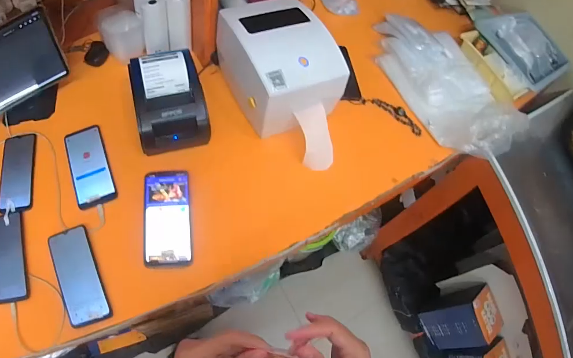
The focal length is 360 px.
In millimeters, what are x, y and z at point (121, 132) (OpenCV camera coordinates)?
(-307, -89, 616)

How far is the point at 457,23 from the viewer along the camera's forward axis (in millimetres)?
1016

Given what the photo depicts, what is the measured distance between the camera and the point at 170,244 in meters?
0.545

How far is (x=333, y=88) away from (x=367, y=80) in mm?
210

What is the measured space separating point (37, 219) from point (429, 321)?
4.160 feet

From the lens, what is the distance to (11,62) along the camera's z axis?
504mm

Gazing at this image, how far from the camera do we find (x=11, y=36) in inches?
19.34

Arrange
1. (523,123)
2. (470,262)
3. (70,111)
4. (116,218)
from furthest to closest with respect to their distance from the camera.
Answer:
(470,262)
(523,123)
(70,111)
(116,218)

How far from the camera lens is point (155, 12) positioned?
1.982 feet

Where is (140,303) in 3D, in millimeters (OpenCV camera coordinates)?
(-218, 194, 493)

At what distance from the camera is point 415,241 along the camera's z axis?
4.465ft

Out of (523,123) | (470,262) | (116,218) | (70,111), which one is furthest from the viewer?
(470,262)

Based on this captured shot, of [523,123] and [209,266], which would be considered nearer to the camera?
[209,266]

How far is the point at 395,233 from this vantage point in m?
1.135

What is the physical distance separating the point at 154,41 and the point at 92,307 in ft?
1.771

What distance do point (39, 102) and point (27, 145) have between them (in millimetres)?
104

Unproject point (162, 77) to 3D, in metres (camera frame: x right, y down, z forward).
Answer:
(-0.210, -0.178, 0.577)

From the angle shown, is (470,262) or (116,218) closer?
(116,218)

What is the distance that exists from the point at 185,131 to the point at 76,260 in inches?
11.51

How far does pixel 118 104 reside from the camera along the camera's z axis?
0.642 meters

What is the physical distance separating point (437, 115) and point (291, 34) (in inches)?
15.54

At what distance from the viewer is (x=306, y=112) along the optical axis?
0.626 metres

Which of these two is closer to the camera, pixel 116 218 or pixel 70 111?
pixel 116 218
